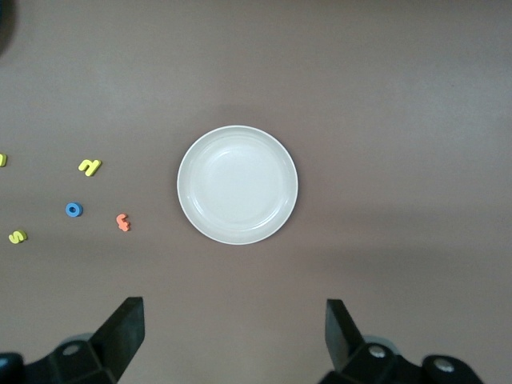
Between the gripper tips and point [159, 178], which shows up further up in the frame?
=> point [159, 178]
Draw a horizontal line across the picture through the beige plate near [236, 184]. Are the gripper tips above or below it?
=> below
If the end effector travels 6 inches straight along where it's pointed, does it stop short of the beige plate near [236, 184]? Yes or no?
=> yes
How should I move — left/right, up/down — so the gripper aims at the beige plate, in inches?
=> 0.9 inches to the left, 1.3 inches up
